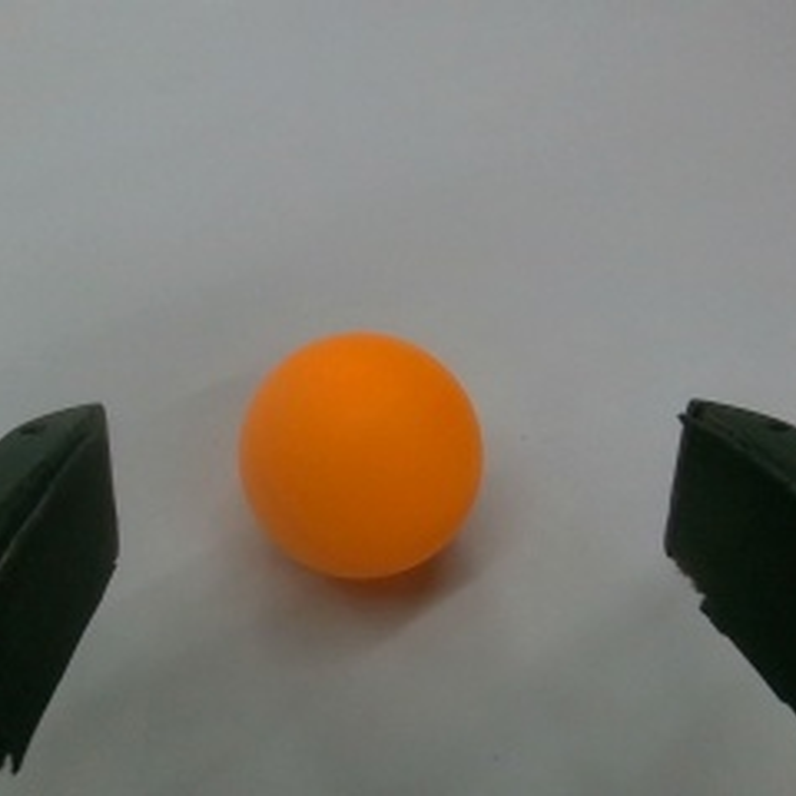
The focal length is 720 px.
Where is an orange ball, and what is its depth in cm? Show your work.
Position in the image: (363, 439)
Edge pixels: (361, 333), (361, 575)
Apparent size = 575 - 333 = 242 px
True size: about 3.8 cm
Depth = focal length * true size / apparent size = 720 * 3.8 / 242 = 11.3 cm
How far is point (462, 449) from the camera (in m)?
0.111
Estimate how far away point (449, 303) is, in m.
0.168
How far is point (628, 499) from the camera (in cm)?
14.2
